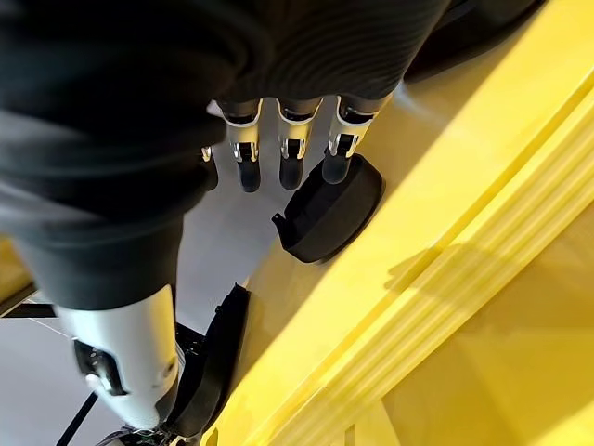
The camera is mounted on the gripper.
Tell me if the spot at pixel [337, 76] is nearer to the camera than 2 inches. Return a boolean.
false

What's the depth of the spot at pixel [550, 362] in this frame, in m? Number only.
0.142

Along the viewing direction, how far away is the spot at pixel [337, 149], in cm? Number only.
15.6

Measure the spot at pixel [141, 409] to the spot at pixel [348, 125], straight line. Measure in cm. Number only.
13.6

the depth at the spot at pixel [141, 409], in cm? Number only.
8.6

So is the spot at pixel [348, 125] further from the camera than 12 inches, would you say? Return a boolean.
false

